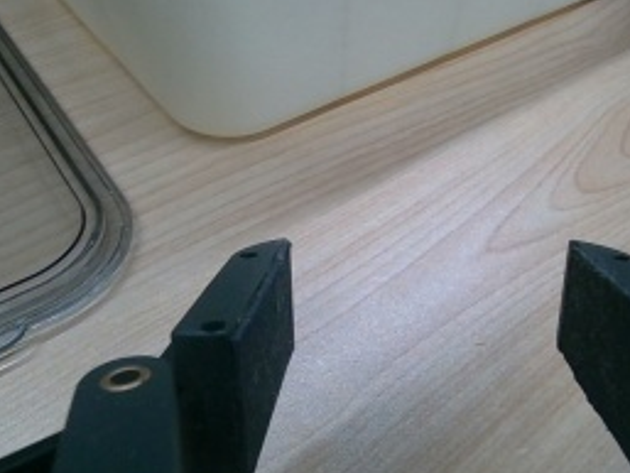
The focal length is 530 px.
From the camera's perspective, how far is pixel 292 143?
0.622 ft

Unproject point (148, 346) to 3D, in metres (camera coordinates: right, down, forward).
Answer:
(-0.041, 0.027, 0.137)

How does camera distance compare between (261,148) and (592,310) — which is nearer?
(592,310)

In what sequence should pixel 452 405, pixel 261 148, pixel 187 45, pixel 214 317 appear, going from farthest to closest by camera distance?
pixel 261 148, pixel 187 45, pixel 452 405, pixel 214 317

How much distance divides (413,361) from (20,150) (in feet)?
0.473

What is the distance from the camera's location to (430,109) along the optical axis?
203 mm

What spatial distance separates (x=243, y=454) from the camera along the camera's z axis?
71mm

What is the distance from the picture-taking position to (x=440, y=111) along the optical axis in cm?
20.2

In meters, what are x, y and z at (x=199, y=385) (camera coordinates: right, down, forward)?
(-0.014, 0.019, 0.069)

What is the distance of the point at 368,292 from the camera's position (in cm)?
14.6

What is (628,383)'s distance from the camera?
7.2 centimetres

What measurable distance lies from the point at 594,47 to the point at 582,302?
7.73 inches

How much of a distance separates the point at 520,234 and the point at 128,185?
124 millimetres

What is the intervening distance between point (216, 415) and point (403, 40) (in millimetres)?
166

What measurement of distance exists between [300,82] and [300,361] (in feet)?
0.315

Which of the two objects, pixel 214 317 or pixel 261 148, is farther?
pixel 261 148

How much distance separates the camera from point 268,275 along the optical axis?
0.086m

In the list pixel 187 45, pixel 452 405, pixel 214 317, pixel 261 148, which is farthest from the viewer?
pixel 261 148

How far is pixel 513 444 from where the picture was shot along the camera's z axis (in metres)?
0.116

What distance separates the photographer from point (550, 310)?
0.140 meters

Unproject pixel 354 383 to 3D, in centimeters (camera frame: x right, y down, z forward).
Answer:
(1.0, 3.6, 12.8)

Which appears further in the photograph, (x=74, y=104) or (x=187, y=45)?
(x=74, y=104)
